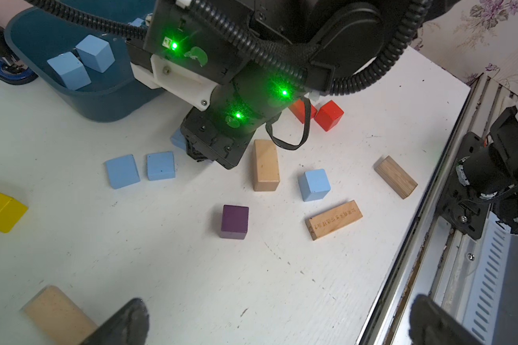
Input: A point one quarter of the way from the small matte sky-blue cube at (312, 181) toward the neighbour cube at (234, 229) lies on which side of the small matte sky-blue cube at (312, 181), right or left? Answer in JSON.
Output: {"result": "left"}
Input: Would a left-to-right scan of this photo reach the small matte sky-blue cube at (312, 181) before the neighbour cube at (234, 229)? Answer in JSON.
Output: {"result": "no"}
